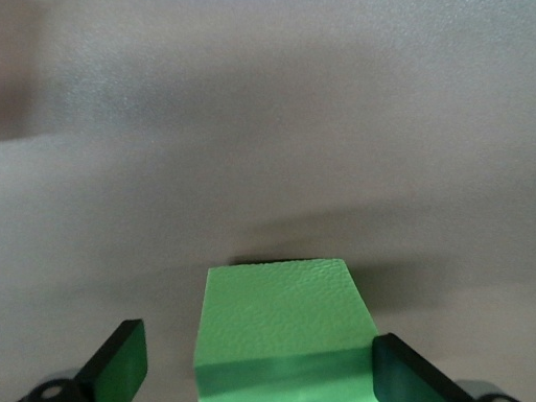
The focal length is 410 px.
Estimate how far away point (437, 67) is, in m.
0.156
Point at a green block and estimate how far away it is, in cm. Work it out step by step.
Position in the image: (287, 331)
Edges: (196, 341), (371, 341)
Apparent size = 371 − 196 = 175 px
Physical size ≈ 5.7 cm
Distance from the camera = focal length × physical size ÷ apparent size = 410 × 5.7 ÷ 175 = 13.4 cm
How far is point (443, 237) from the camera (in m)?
0.177
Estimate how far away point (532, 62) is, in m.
0.153
